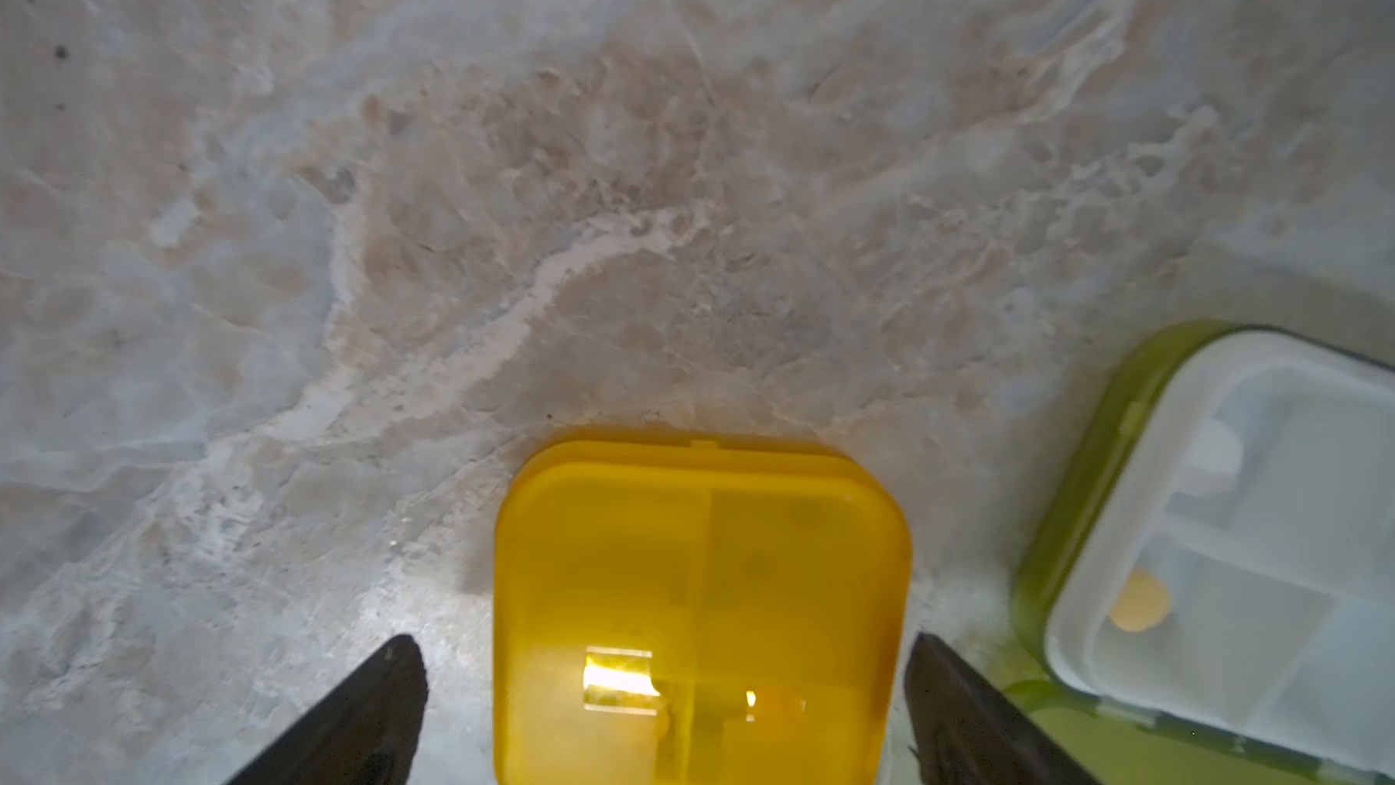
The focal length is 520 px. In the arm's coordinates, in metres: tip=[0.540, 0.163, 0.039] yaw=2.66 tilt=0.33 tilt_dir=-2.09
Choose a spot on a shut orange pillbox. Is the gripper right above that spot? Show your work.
Shut orange pillbox: at (699, 592)
Where the gripper would land: (657, 651)
Gap right in the picture ≈ 0.007 m
Gap up in the picture ≈ 0.012 m
Picture right, in the arm's axes = (cos(yaw), sin(yaw)) = (cos(2.66), sin(2.66)) = (-0.886, 0.463)
Picture up, in the arm's axes = (-sin(yaw), cos(yaw)) = (-0.463, -0.886)
Move = gap right × picture right + gap up × picture up = 0.007 × (-0.886, 0.463) + 0.012 × (-0.463, -0.886) = (-0.012, -0.007) m
Target = tip + move = (0.540, 0.163) + (-0.012, -0.007) = (0.528, 0.156) m
Distance to move = √((-0.012)² + (-0.007)²) = 0.014 m
Lined up (within 0.02 m)? 0.014 < 0.02, so yes
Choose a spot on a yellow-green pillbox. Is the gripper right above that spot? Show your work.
Yellow-green pillbox: at (1238, 553)
Where the gripper would land: (657, 651)
Gap right in the picture ≈ 0.106 m
Gap up in the picture ≈ 0.019 m
Picture right, in the arm's axes = (cos(yaw), sin(yaw)) = (cos(2.66), sin(2.66)) = (-0.886, 0.463)
Picture up, in the arm's axes = (-sin(yaw), cos(yaw)) = (-0.463, -0.886)
Move = gap right × picture right + gap up × picture up = 0.106 × (-0.886, 0.463) + 0.019 × (-0.463, -0.886) = (-0.103, 0.032) m
Target = tip + move = (0.540, 0.163) + (-0.103, 0.032) = (0.437, 0.195) m
Distance to move = √((-0.103)² + 0.032²) = 0.108 m
Lined up (within 0.02 m)? 0.108 ≥ 0.02, so no
